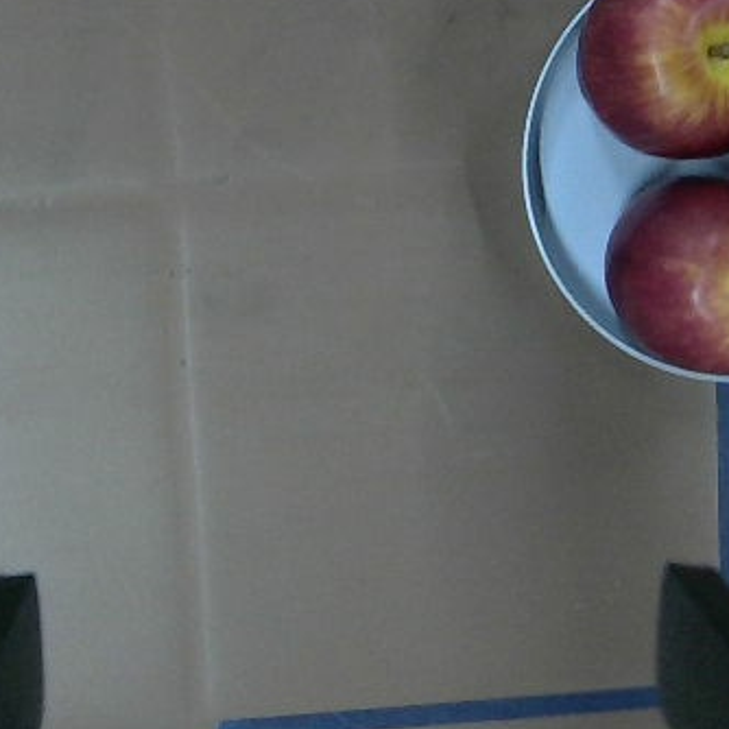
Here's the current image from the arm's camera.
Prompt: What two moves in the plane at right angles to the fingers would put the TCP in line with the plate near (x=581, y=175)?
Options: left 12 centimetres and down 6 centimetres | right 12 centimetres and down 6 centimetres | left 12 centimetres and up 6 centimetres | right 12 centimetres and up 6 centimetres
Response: right 12 centimetres and up 6 centimetres

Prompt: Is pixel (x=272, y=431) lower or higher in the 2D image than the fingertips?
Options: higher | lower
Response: higher

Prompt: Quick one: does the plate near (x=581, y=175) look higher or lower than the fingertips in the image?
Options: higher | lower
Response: higher

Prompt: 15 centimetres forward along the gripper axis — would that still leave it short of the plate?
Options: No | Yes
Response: Yes

